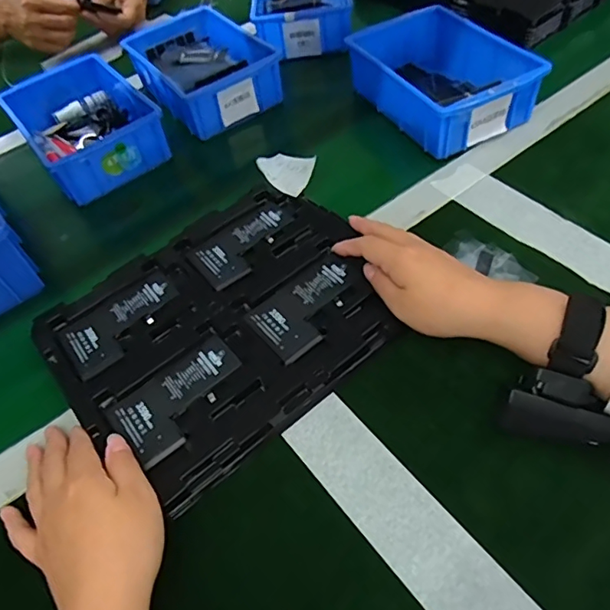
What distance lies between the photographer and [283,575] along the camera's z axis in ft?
1.000

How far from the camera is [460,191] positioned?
0.498 meters

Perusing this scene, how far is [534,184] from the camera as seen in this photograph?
49.1 centimetres

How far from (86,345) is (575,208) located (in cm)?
45.2

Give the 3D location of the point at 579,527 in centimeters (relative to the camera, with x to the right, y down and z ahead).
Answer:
(16.7, 13.5, 30.8)

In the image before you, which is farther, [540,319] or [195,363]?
[195,363]

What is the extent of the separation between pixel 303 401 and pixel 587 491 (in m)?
0.191

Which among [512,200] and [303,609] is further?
[512,200]

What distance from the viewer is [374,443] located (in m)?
0.359

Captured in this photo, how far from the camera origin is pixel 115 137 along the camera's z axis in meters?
0.539

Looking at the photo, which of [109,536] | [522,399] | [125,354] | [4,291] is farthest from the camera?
[4,291]

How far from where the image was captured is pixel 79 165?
0.532m

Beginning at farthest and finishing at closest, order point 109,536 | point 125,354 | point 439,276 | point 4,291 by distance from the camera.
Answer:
point 4,291 > point 125,354 > point 439,276 > point 109,536

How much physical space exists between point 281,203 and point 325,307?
0.467 ft

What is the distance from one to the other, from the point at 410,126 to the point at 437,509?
15.52 inches

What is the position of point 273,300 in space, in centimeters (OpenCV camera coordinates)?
(-2.6, -0.4, 42.4)

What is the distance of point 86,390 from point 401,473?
0.245m

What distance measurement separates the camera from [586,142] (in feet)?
1.733

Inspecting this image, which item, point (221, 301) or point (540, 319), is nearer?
point (540, 319)

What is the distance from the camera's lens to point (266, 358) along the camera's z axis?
1.276 ft

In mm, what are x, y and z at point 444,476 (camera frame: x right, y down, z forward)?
(92, 114, 336)

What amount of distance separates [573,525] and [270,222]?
340 millimetres

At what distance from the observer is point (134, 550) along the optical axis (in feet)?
0.962
